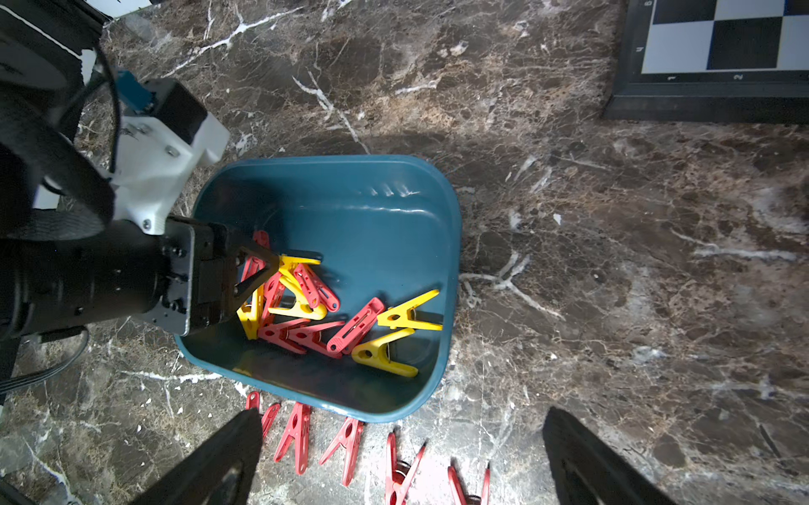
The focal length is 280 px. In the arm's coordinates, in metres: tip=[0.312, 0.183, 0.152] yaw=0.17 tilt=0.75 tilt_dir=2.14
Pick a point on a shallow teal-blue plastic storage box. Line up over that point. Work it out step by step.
Shallow teal-blue plastic storage box: pixel (369, 213)
Going straight down, the gripper lands at: (462, 366)
Gap right in the picture ~ -0.081 m
Gap up in the picture ~ 0.126 m
Picture right, in the arm's axes = (cos(yaw), sin(yaw)) = (cos(0.17), sin(0.17)) = (0.986, 0.169)
Picture up, in the arm's axes = (-sin(yaw), cos(yaw)) = (-0.169, 0.986)
Move = gap right * picture right + gap up * picture up = -0.081 * (0.986, 0.169) + 0.126 * (-0.169, 0.986) = (-0.101, 0.111) m
New position = tip + move = (0.312, 0.183) + (-0.101, 0.111) = (0.211, 0.294) m
Distance to move = sqrt((-0.101)**2 + 0.111**2) = 0.150 m
Lined up already (within 0.02 m)? 0.150 >= 0.02, so no
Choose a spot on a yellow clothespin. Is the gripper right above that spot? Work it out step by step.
Yellow clothespin: pixel (369, 353)
Going straight down, the gripper lands at: (462, 366)
Gap right in the picture ~ -0.076 m
Gap up in the picture ~ 0.008 m
Picture right, in the arm's axes = (cos(yaw), sin(yaw)) = (cos(0.17), sin(0.17)) = (0.986, 0.169)
Picture up, in the arm's axes = (-sin(yaw), cos(yaw)) = (-0.169, 0.986)
Move = gap right * picture right + gap up * picture up = -0.076 * (0.986, 0.169) + 0.008 * (-0.169, 0.986) = (-0.076, -0.005) m
New position = tip + move = (0.312, 0.183) + (-0.076, -0.005) = (0.236, 0.178) m
Distance to move = sqrt((-0.076)**2 + (-0.005)**2) = 0.076 m
Lined up (within 0.02 m)? 0.076 >= 0.02, so no
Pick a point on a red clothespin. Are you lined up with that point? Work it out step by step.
Red clothespin: pixel (346, 439)
Going straight down, the gripper lands at: (462, 366)
Gap right in the picture ~ -0.095 m
Gap up in the picture ~ -0.057 m
Picture right, in the arm's axes = (cos(yaw), sin(yaw)) = (cos(0.17), sin(0.17)) = (0.986, 0.169)
Picture up, in the arm's axes = (-sin(yaw), cos(yaw)) = (-0.169, 0.986)
Move = gap right * picture right + gap up * picture up = -0.095 * (0.986, 0.169) + (-0.057) * (-0.169, 0.986) = (-0.084, -0.072) m
New position = tip + move = (0.312, 0.183) + (-0.084, -0.072) = (0.228, 0.111) m
Distance to move = sqrt((-0.084)**2 + (-0.072)**2) = 0.111 m
Lined up (within 0.02 m)? 0.111 >= 0.02, so no
